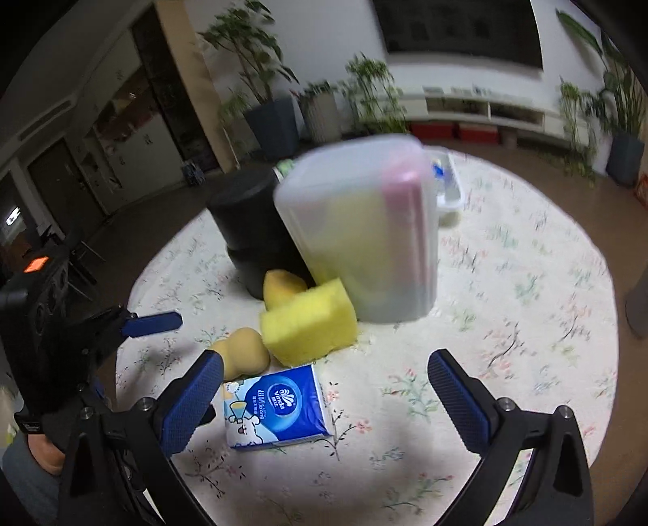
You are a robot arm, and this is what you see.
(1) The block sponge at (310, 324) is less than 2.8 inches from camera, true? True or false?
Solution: false
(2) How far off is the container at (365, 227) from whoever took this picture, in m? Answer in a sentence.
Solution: The container at (365, 227) appears at a camera distance of 0.141 meters.
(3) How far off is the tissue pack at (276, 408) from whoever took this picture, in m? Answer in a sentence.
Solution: In camera coordinates, the tissue pack at (276, 408) has a depth of 0.148 meters.
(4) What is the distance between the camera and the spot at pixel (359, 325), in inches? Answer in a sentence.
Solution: The range from the camera to the spot at pixel (359, 325) is 8.2 inches.
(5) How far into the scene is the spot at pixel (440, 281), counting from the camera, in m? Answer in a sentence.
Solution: The camera is separated from the spot at pixel (440, 281) by 0.217 meters.
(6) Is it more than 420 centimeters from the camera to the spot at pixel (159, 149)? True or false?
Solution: false
